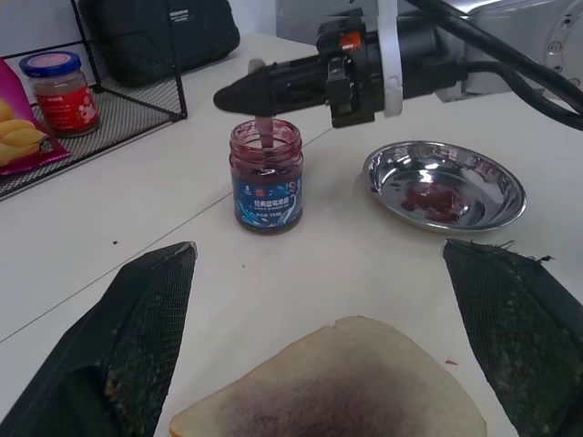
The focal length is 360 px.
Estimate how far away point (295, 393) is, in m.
0.18
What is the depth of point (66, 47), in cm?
48.9
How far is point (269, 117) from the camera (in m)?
0.27
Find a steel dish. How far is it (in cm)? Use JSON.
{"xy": [445, 185], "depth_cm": 34.5}
